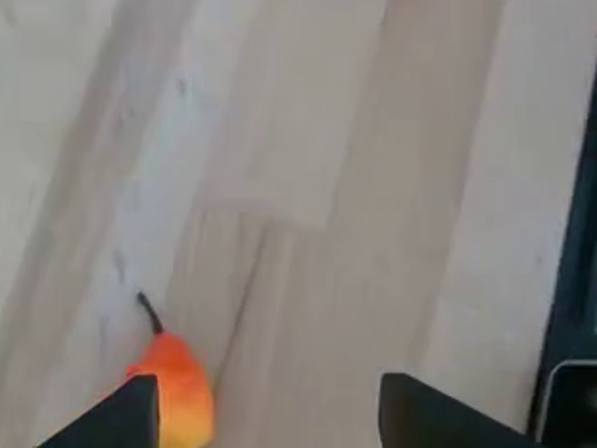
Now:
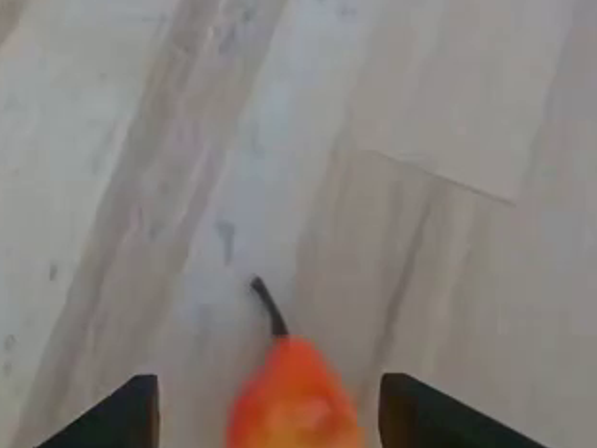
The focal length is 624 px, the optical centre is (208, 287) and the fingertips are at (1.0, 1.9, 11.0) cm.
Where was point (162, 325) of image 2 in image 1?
[74, 329]
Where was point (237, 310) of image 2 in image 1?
[127, 316]
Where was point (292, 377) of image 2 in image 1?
[164, 358]
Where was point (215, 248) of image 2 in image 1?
[112, 272]
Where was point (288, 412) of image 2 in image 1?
[166, 384]
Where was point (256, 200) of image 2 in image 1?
[139, 238]
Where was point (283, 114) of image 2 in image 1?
[157, 176]
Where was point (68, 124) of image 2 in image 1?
[2, 188]
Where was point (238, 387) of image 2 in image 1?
[132, 372]
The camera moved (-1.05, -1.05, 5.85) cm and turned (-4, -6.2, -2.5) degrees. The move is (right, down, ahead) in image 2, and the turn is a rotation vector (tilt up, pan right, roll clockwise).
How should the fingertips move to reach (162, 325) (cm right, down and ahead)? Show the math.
In image 1: (74, 329)
Lens distortion: small
With the camera's turn undone = (74, 329) rotated by (4, 6.2, 2.5) degrees = (143, 281)
Parallax in y = 281 - 325 = -44 px
Pixels from centre = 281 - 287 = -6 px
Depth = (focal length * move down - pixels from centre * move ahead) / parallax = (624 * (-1.05) - (-6) * 5.85) / (-44) = (-655.2 - (-35.1)) / (-44) = -620.1 / (-44) = 14.1 cm
Right of the camera = (x - centre x) * depth / focal length = (162 - 208) * 14.1 / 624 = -1.0 cm
Down from the camera = (y - centre y) * depth / focal length = (325 - 287) * 14.1 / 624 = 0.9 cm
Offset = (right, down, depth) - fingertips = (-1.0, 0.9, 14.1) - (1.0, 1.9, 11.0) = (-2.0, -1.0, 3.1) cm
Between the fingers? no
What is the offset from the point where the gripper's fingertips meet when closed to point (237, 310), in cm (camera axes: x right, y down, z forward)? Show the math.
In image 1: (127, 316)
Lens distortion: small
With the camera's turn undone = (127, 316) rotated by (4, 6.2, 2.5) degrees = (195, 270)
Parallax in x = 195 - 237 = -42 px
Pixels from centre = 195 - 208 = -13 px
Depth = (focal length * move right - pixels from centre * move ahead) / parallax = (624 * (-1.05) - (-13) * 5.85) / (-42) = (-655.2 - (-76.05)) / (-42) = -579.15 / (-42) = 13.8 cm
Right of the camera = (x - centre x) * depth / focal length = (237 - 208) * 13.8 / 624 = 0.6 cm
Down from the camera = (y - centre y) * depth / focal length = (310 - 287) * 13.8 / 624 = 0.5 cm
Offset = (right, down, depth) - fingertips = (0.6, 0.5, 13.8) - (1.0, 1.9, 11.0) = (-0.4, -1.4, 2.8) cm
Between the fingers? no
